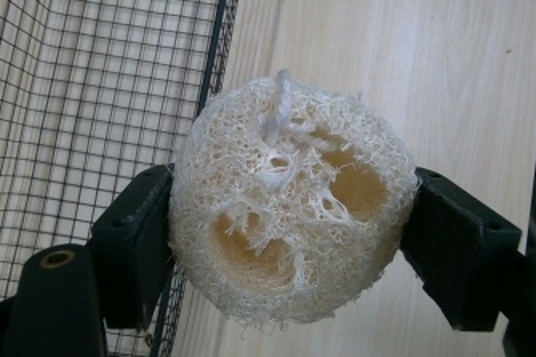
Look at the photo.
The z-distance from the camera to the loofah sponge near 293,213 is 78 millimetres.
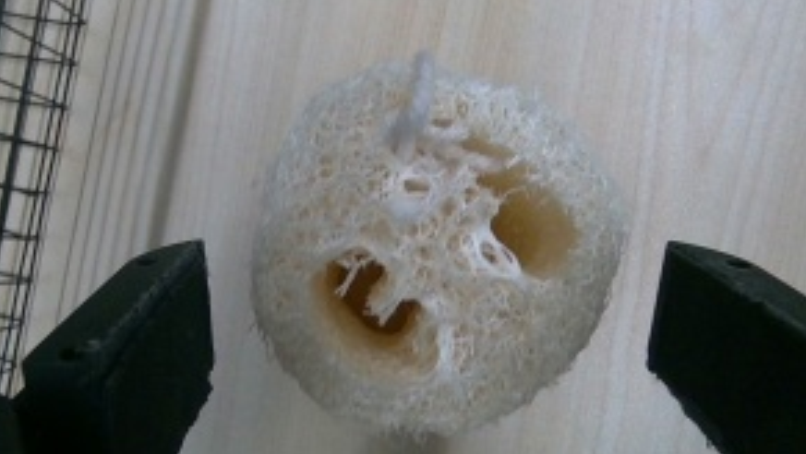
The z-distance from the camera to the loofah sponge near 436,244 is 97 millimetres.
